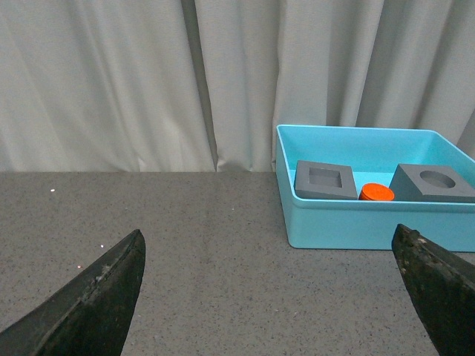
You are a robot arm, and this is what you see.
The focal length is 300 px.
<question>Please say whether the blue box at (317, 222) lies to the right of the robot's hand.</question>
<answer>Yes.</answer>
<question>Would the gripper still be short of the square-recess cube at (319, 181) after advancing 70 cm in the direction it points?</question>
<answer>No.</answer>
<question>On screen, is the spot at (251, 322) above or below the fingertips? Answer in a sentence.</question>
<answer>In the image, the spot at (251, 322) is below the fingertips.</answer>
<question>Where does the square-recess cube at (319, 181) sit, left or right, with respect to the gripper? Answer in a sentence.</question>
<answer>With respect to the fingers, the square-recess cube at (319, 181) is located on the right.</answer>
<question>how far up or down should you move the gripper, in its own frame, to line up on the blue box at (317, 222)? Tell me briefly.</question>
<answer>It's 19 cm down.</answer>
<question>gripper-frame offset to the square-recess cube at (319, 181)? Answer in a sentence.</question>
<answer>The gripper should go 12 cm right, 17 cm down and 33 cm forward.</answer>
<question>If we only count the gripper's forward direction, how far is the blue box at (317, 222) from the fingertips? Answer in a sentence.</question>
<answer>The forward distance from the fingertips along the tool axis to the blue box at (317, 222) is 25 cm.</answer>
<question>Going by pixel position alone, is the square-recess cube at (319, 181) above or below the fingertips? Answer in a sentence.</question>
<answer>In the photo, the square-recess cube at (319, 181) is above the fingertips.</answer>
